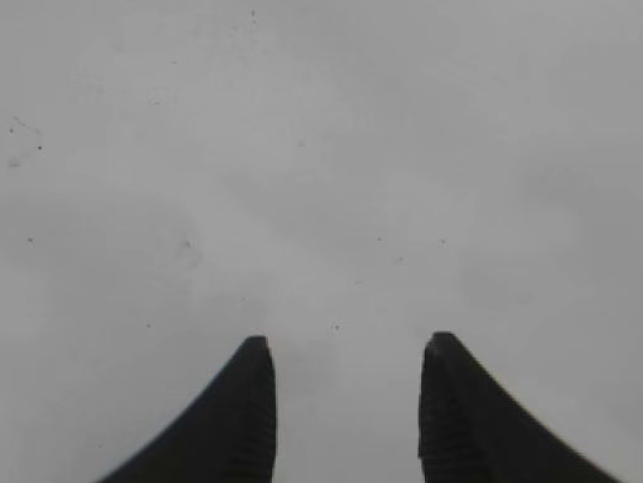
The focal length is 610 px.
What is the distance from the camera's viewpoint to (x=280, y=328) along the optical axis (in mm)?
297

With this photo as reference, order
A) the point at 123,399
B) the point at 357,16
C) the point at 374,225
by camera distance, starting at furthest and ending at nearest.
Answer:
the point at 123,399, the point at 374,225, the point at 357,16

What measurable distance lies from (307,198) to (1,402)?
0.18 m

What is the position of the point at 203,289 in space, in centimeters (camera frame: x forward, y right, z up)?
(29.4, -5.5, -2.2)

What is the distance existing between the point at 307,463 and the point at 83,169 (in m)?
0.18

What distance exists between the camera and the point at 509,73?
0.858ft

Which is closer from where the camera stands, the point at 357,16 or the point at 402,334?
the point at 357,16

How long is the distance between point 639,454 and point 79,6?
335 millimetres

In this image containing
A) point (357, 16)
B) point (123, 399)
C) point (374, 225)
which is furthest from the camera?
point (123, 399)

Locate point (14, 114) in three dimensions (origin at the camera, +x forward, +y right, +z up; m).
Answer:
(0.276, -0.134, 0.056)

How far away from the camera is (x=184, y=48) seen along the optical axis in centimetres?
26.5

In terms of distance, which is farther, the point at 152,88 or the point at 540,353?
the point at 540,353

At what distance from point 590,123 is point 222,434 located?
0.24 meters

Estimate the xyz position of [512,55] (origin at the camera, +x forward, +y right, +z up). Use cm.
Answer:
(26.0, 8.2, 8.0)

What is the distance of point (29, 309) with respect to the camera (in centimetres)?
30.1

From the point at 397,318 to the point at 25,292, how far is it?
17.6 centimetres

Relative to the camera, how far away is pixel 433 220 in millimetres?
280

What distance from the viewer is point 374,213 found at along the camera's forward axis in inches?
11.04

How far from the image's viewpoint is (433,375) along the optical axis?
104mm

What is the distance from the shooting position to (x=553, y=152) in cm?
27.0

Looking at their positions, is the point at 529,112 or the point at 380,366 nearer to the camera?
the point at 529,112

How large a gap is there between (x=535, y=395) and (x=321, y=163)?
6.09 inches

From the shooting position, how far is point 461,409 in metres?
0.09
